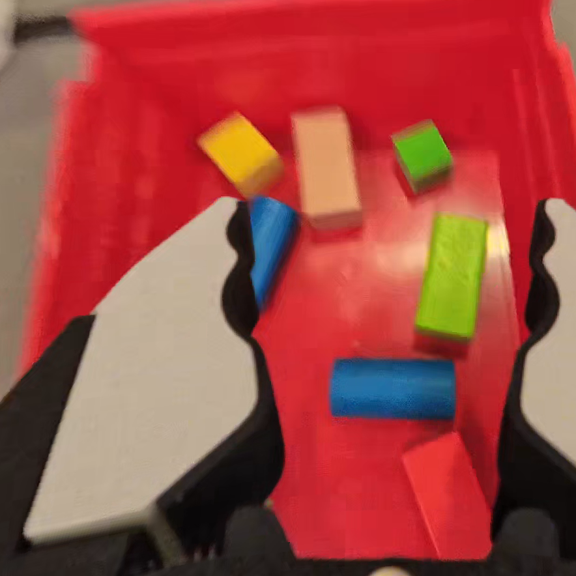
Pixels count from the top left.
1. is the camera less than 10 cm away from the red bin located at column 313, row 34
no
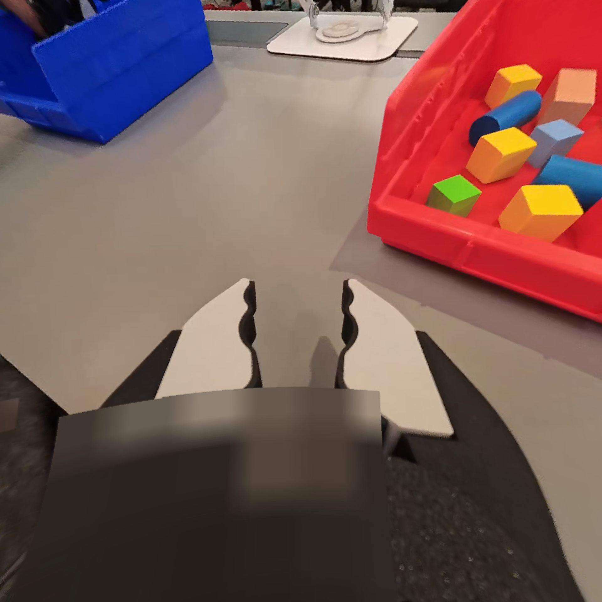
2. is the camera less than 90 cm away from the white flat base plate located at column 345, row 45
yes
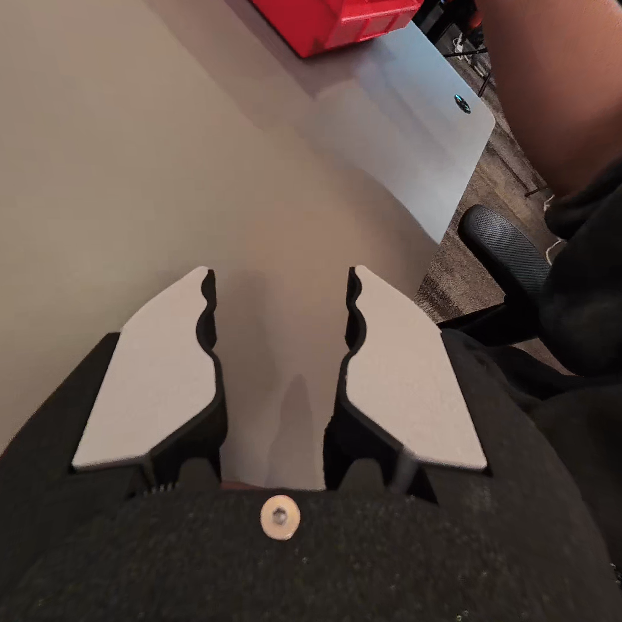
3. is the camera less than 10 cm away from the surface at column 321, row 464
no
